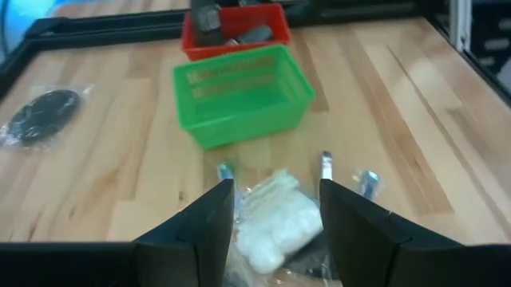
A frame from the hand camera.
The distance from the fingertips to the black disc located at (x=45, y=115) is forty-one centimetres.
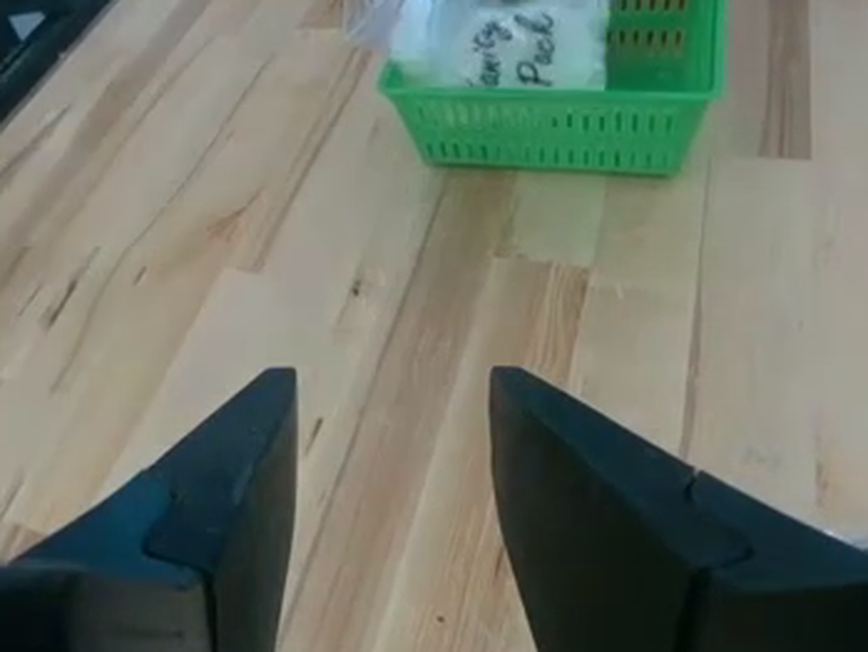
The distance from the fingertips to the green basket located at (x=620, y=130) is twenty-nine centimetres.
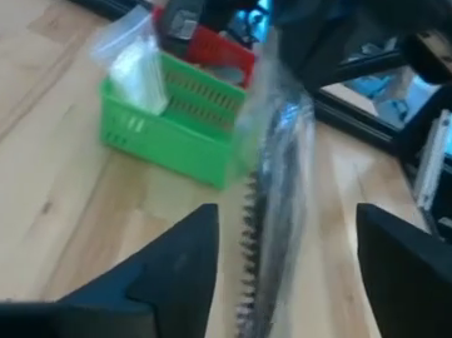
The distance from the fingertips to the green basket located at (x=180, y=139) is twenty-five centimetres.
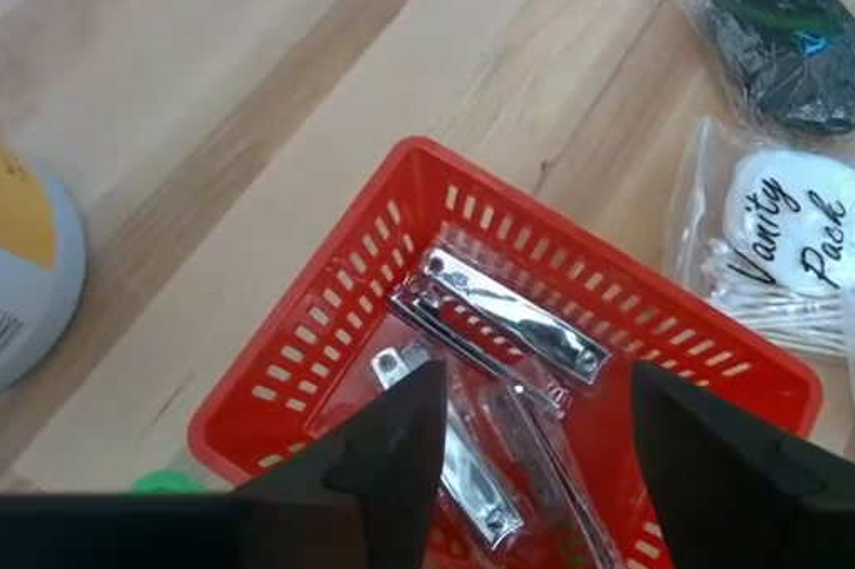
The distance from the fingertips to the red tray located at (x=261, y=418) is ten centimetres.
